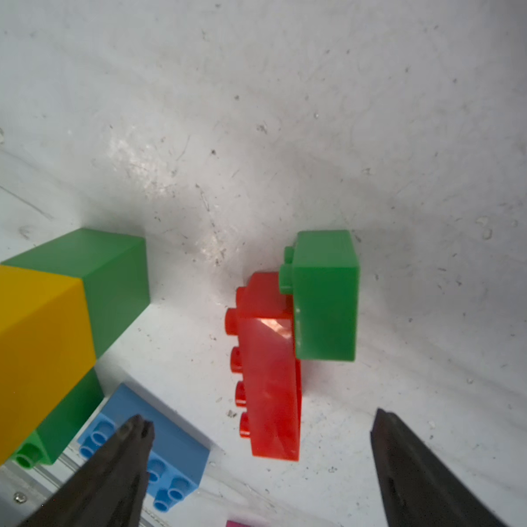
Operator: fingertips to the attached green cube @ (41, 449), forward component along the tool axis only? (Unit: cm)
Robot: approximately 2.1 centimetres
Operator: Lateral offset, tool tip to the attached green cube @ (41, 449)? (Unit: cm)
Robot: left: 9.9 centimetres
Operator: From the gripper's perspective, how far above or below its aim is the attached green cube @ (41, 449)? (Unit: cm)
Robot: down: 4.1 centimetres
